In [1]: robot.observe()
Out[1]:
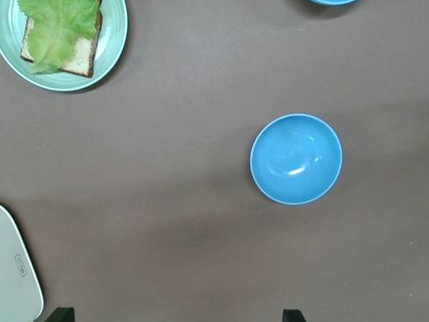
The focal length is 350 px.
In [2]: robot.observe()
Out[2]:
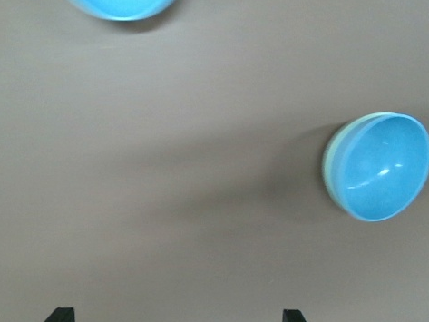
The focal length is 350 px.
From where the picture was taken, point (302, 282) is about 529 millimetres away.
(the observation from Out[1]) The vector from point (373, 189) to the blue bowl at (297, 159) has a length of 141 millimetres.
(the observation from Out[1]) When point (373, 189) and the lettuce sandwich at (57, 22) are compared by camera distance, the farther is point (373, 189).
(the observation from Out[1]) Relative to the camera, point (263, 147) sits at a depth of 550 millimetres.
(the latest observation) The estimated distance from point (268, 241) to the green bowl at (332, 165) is 147 millimetres.
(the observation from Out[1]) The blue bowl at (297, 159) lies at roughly 556 millimetres from the camera.
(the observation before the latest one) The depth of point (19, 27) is 518 millimetres.
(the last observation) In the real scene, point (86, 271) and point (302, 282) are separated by 322 millimetres, point to point.
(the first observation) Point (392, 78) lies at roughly 548 millimetres from the camera.
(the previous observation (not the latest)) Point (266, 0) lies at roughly 527 millimetres from the camera.
